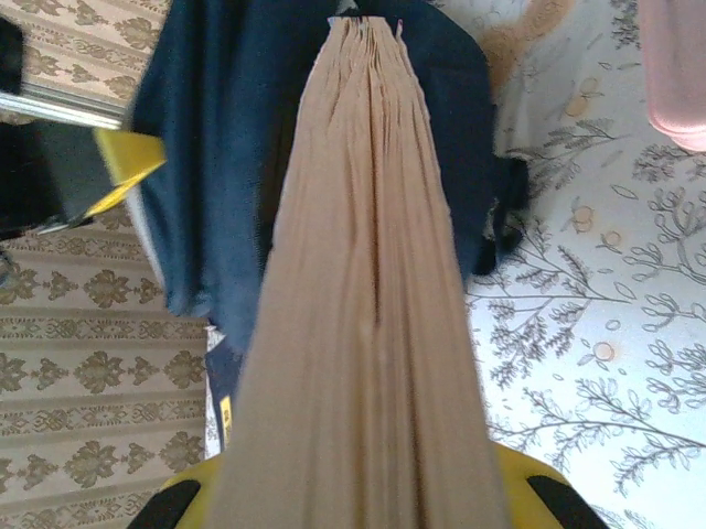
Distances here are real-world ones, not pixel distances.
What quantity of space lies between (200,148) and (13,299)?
61.3 cm

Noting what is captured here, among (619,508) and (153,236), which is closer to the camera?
(619,508)

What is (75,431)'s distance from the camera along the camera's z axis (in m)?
0.672

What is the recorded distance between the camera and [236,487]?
0.060 meters

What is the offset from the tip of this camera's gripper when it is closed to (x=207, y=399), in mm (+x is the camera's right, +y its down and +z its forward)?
(-243, 186, 607)

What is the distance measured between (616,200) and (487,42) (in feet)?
0.479

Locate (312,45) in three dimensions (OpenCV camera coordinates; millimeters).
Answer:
(-25, -124, 243)

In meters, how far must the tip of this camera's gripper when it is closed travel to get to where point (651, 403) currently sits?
0.162

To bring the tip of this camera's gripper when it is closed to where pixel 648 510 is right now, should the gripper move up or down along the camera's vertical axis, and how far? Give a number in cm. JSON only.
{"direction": "down", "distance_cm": 7.1}

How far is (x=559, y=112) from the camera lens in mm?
237

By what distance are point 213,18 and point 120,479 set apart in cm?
72.8

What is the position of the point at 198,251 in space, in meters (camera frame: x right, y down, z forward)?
(-0.100, -0.008, 0.273)

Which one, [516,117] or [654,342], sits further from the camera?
[516,117]

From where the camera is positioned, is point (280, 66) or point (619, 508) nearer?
point (619, 508)

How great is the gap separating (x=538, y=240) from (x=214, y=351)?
520 millimetres

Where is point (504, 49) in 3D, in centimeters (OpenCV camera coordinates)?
(9.5, -13.8, 27.3)

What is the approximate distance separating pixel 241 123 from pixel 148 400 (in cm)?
66.6

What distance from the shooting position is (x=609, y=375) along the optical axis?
203 millimetres

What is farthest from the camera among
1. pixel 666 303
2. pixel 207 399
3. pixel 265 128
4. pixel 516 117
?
pixel 207 399

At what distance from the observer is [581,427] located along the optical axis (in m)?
0.211

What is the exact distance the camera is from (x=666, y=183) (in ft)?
0.625

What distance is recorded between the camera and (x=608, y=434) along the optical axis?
201mm

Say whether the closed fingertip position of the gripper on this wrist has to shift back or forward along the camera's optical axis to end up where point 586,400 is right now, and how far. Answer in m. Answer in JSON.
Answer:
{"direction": "forward", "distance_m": 0.117}

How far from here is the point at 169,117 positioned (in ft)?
0.855

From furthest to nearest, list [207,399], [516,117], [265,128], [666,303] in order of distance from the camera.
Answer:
1. [207,399]
2. [516,117]
3. [265,128]
4. [666,303]

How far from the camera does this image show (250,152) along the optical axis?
231 mm

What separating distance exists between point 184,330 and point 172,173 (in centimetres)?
60.7
